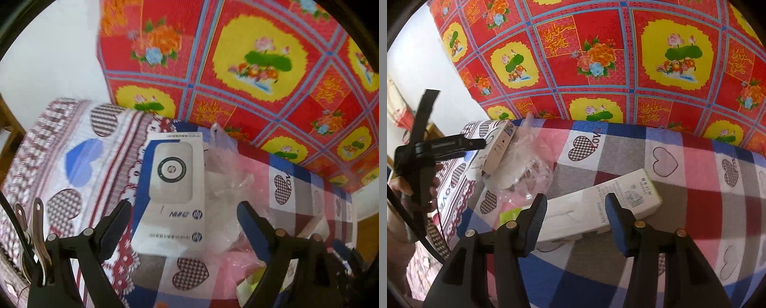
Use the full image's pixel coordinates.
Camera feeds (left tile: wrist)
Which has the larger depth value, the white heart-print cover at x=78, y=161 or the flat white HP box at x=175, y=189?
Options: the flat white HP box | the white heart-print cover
the white heart-print cover
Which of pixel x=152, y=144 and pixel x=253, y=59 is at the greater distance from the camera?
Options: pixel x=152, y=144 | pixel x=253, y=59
pixel x=152, y=144
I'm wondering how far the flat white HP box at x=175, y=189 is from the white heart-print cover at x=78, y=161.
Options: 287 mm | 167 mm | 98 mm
167 mm
